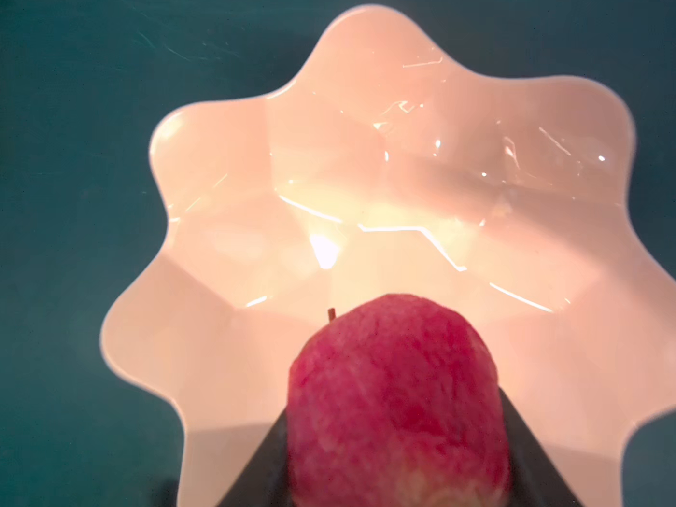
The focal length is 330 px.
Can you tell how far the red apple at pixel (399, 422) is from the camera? 2.4 in
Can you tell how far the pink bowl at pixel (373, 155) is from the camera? 6.4 in
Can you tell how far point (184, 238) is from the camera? 6.6 in
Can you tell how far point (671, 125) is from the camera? 5.8 in
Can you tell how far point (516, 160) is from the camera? 5.4 in
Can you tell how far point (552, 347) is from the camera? 6.1 in
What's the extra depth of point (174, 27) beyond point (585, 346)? 2.7 in
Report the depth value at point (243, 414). 7.7 in
